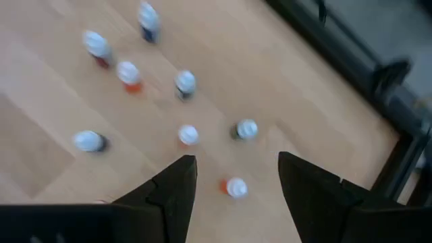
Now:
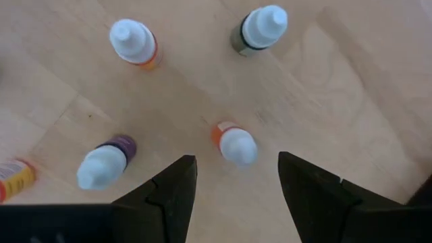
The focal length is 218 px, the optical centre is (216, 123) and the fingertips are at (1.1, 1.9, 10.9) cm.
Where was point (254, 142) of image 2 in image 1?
[246, 184]
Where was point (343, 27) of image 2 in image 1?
[289, 128]
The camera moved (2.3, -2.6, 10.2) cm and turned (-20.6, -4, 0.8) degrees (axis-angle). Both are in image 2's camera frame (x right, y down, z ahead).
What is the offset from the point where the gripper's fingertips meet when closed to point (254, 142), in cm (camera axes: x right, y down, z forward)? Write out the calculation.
Match in image 1: (246, 184)
Lens distortion: small
Without the rotation = (246, 184) rotated by (20.6, 4, -0.8) degrees = (261, 104)
Parallax in y = 104 - 142 = -38 px
Pixels from centre = 104 - 123 = -19 px
Depth = (focal length * move down - pixels from centre * move ahead) / parallax = (218 * (-2.6) - (-19) * 10.2) / (-38) = (-566.8 - (-193.8)) / (-38) = -373 / (-38) = 9.8 cm
Right of the camera = (x - centre x) * depth / focal length = (254 - 216) * 9.8 / 218 = 1.7 cm
Down from the camera = (y - centre y) * depth / focal length = (142 - 123) * 9.8 / 218 = 0.9 cm
From the fingertips = (right, down, depth) - fingertips = (1.7, 0.9, 9.8) - (1.1, 1.9, 10.9) = (0.6, -1.0, -1.1) cm
Between the fingers? maybe
